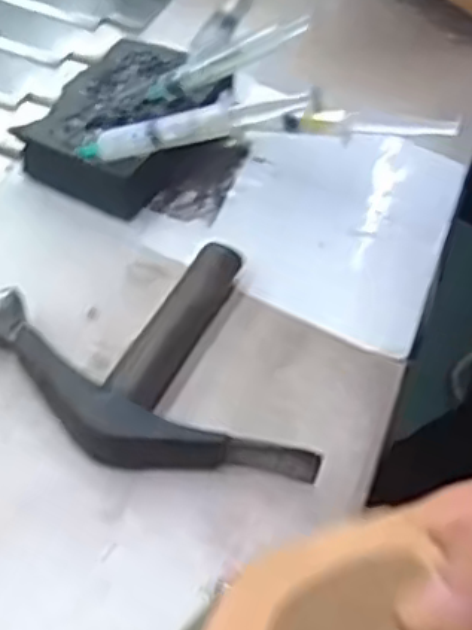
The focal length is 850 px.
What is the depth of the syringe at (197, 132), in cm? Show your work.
Endpoints: (77, 153), (318, 97)
True size ≈ 12.9 cm
Size in the image = √((318 - 77)² + (153 - 97)²) = 247 px
Depth = focal length × true size / size in the image = 850 × 12.9 / 247 = 44.4 cm
